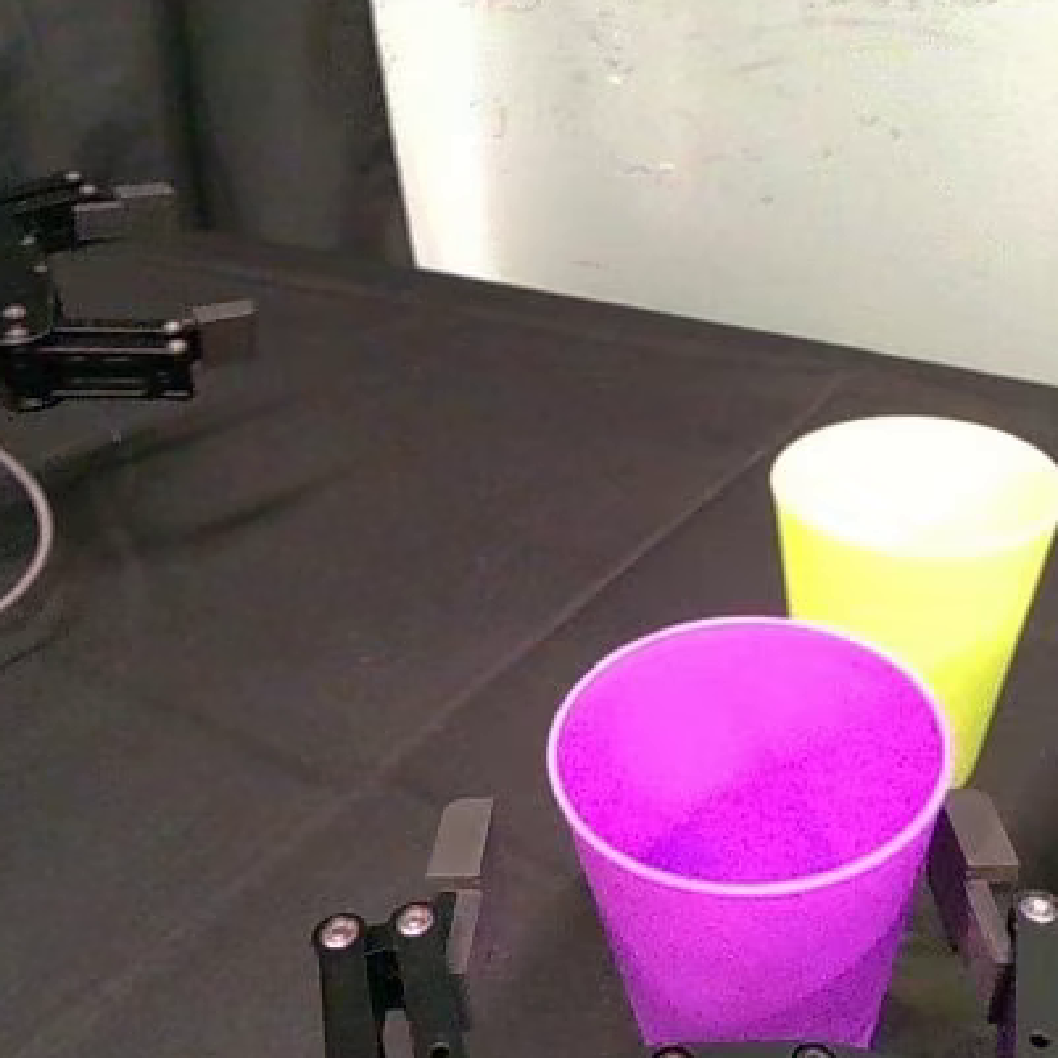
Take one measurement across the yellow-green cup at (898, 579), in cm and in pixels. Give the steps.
True size ≈ 5.6 cm
Endpoints: (778, 537), (1022, 623)
Apparent size = √((1022 - 778)² + (623 - 537)²) = 259 px
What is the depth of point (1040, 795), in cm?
26.1
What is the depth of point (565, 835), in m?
0.260
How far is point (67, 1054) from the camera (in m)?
0.216
